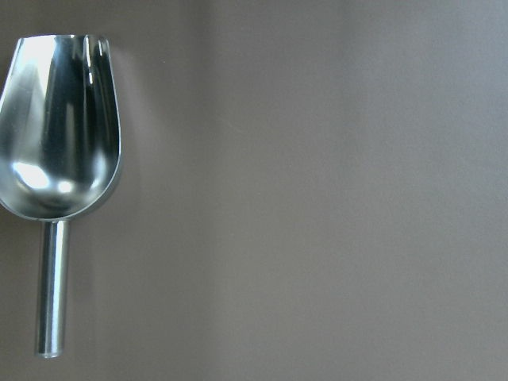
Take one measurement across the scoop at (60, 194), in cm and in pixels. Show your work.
True size ≈ 23.4 cm
Opposite edges: (60, 35), (60, 353)
Size in pixels = 353 − 35 = 318 px
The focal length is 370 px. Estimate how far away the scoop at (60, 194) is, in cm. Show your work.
Depth = focal length × true size ÷ size in pixels = 370 × 23.4 ÷ 318 = 27.2 cm
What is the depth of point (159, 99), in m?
0.291
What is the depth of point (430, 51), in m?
0.281
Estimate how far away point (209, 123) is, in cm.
29.1
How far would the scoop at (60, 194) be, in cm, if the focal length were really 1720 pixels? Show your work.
Depth = focal length × true size ÷ size in pixels = 1720 × 23.4 ÷ 318 = 126.6 cm
